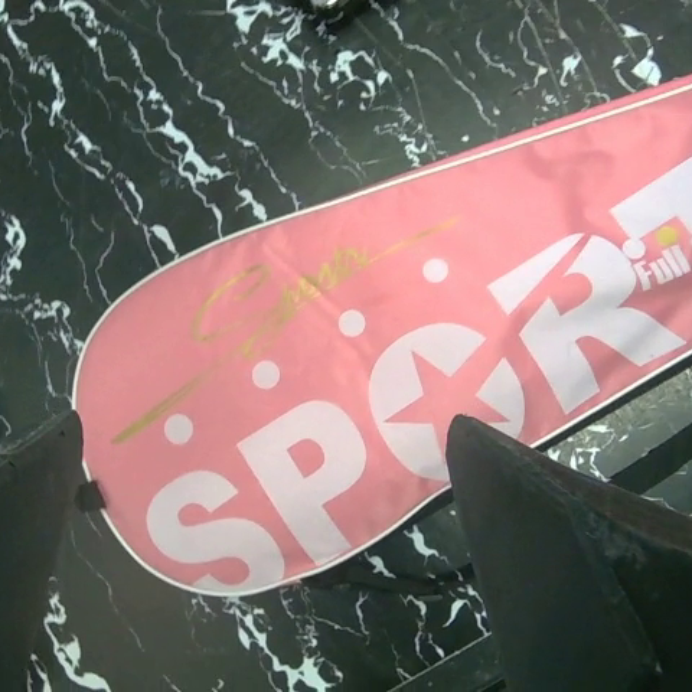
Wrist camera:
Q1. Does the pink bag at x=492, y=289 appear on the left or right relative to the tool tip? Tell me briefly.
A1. Going by the photo, right.

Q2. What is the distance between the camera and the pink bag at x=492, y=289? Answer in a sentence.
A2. That's 388 mm.

